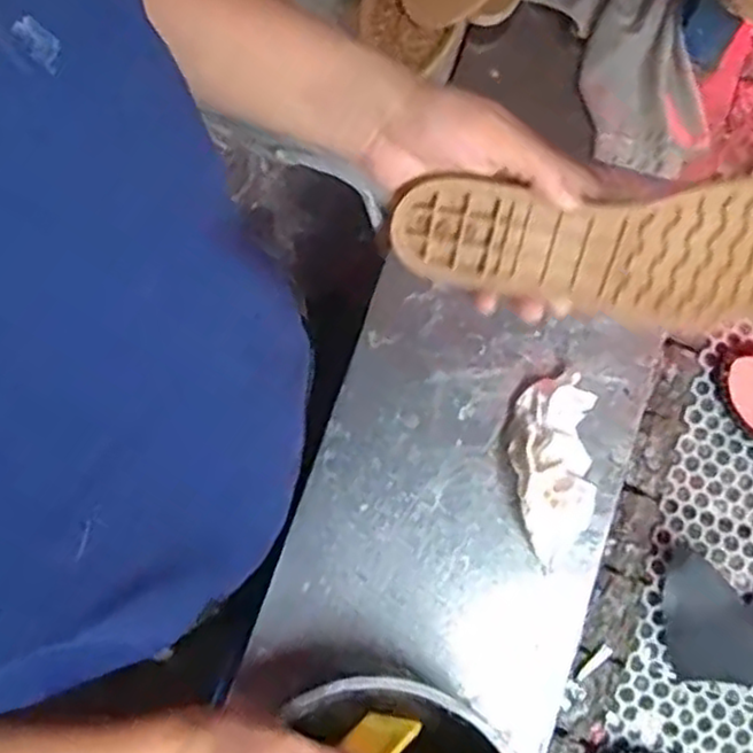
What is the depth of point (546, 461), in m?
0.597
